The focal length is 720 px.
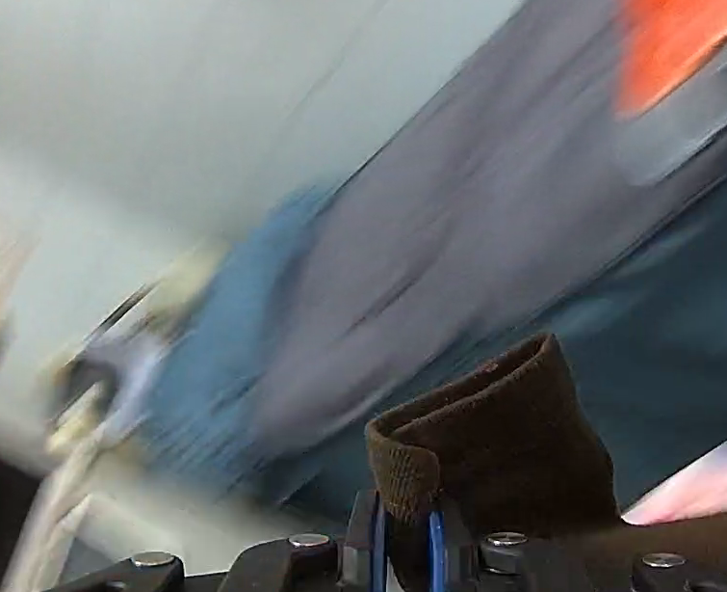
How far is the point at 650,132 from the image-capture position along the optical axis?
57.9cm

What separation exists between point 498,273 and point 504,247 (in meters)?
0.032

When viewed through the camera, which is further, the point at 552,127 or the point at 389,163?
the point at 389,163

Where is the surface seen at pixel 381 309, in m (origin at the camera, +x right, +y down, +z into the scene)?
(0.028, 0.021, 1.105)

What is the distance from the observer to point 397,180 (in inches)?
53.80

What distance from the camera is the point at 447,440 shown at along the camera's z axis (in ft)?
0.478

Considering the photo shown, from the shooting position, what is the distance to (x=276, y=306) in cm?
171.0

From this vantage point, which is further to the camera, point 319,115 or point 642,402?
point 319,115

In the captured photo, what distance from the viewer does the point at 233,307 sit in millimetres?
1753

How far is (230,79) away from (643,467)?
4.215ft

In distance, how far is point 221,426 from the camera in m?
1.453

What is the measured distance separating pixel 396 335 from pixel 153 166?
52.34 inches

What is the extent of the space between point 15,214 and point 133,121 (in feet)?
2.110

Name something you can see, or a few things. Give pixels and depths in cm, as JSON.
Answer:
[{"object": "blue-grey bedding", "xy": [576, 211], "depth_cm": 68.5}, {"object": "sleeve cuff", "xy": [484, 443], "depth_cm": 14.7}]

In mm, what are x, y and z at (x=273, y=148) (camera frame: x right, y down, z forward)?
(-236, -385, 1849)

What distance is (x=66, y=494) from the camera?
107.0 cm

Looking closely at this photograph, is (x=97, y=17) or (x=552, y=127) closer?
(x=552, y=127)

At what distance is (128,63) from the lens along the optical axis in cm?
173.2
